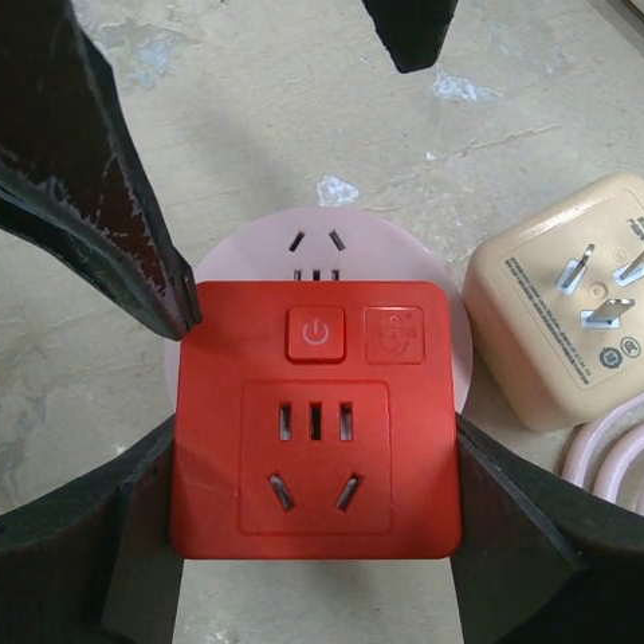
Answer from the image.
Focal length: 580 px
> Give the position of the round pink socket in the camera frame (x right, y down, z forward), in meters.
(0.005, -0.030, 0.196)
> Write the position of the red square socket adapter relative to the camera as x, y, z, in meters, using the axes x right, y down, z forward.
(-0.002, 0.021, 0.122)
